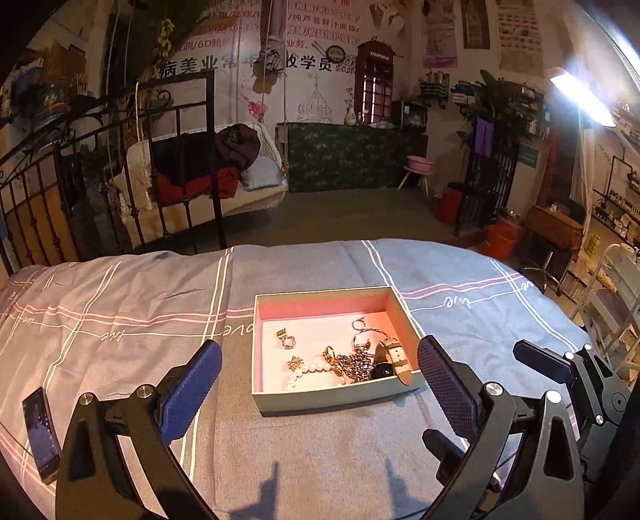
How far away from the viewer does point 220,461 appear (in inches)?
7.00

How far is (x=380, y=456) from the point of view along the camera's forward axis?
0.19 m

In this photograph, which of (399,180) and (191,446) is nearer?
(191,446)

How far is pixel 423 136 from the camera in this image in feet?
8.93

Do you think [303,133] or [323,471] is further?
[303,133]

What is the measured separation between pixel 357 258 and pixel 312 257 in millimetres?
92

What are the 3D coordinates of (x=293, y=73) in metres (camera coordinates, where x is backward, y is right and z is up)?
(-2.066, -0.294, 2.164)

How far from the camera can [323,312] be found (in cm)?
36.4

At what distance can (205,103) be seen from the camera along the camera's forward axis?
0.66m

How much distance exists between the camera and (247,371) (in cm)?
28.3

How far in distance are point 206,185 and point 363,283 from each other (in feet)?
4.20

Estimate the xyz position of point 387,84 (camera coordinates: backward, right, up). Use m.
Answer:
(-2.453, 0.894, 2.433)

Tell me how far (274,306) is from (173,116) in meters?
2.57

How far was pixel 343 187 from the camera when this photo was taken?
263.6 cm

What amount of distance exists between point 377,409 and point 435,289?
263mm

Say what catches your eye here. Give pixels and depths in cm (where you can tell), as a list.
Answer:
- tan strap (396, 356): 24.3 cm
- cloth (119, 320): 33.0 cm
- phone (37, 434)
- dark chain (353, 364)
- black iron railing (100, 179)
- pearl string (309, 369)

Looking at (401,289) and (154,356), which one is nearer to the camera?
(154,356)

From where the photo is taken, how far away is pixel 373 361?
30.1 centimetres
